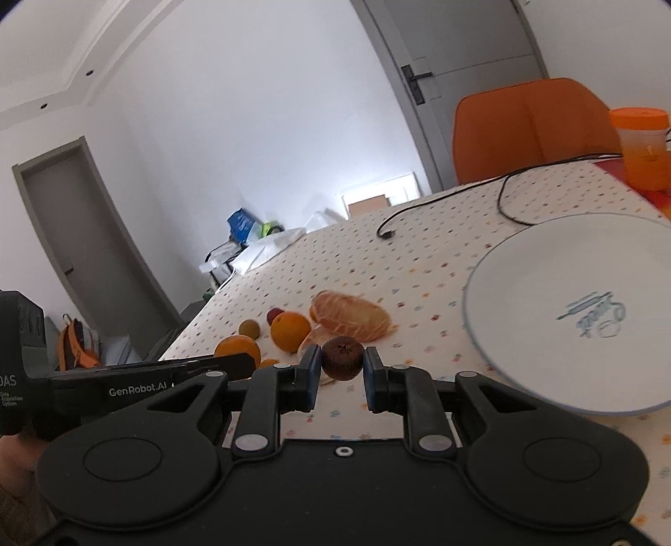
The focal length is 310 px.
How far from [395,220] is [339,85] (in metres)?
1.41

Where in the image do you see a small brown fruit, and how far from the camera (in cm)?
[342, 358], 12.4 cm

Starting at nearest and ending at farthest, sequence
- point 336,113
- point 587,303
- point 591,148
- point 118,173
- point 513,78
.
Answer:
point 587,303, point 591,148, point 513,78, point 336,113, point 118,173

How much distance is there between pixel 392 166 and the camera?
5.615 ft

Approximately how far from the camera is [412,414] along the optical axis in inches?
2.73

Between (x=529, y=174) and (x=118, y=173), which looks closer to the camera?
(x=529, y=174)

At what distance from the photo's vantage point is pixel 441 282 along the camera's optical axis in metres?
0.30

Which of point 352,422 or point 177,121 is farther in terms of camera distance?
point 177,121

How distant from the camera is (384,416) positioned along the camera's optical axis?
196 millimetres

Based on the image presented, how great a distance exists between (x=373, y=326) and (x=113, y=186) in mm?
3008

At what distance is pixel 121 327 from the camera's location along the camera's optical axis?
2165 millimetres

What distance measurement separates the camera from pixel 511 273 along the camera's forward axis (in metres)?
0.23

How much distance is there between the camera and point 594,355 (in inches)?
5.82

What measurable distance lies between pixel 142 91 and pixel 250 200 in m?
1.31

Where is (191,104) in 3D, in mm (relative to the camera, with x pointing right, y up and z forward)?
(-1056, 1183, 1719)

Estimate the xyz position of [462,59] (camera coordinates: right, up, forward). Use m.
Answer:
(0.620, 1.147, 1.269)

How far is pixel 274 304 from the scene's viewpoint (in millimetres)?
422

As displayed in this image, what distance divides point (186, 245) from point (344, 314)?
2.48 m
